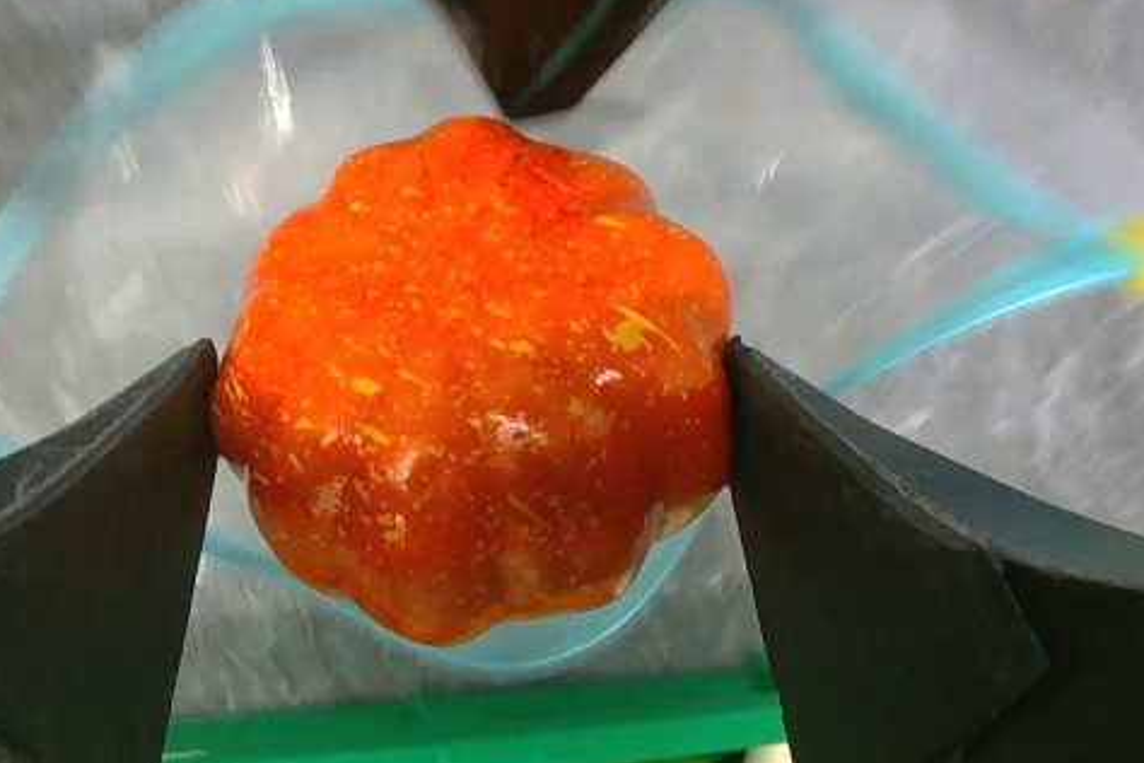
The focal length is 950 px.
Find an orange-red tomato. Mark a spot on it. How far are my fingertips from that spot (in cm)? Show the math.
Where the fingertips would meet: pixel (473, 376), depth: about 14.9 cm
Orange-red tomato: pixel (471, 392), depth: about 12.0 cm
Ahead = object depth - fingertip depth = 12.0 - 14.9 = -2.9 cm
Right of the fingertips: about 0.0 cm
Down from the fingertips: about -0.2 cm
Total distance = sqrt(ahead^2 + right^2 + down^2) = sqrt((-2.9)^2 + 0.0^2 + (-0.2)^2) = 2.9 cm
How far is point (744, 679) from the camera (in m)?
0.325
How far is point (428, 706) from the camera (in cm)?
30.8
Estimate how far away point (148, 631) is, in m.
0.113
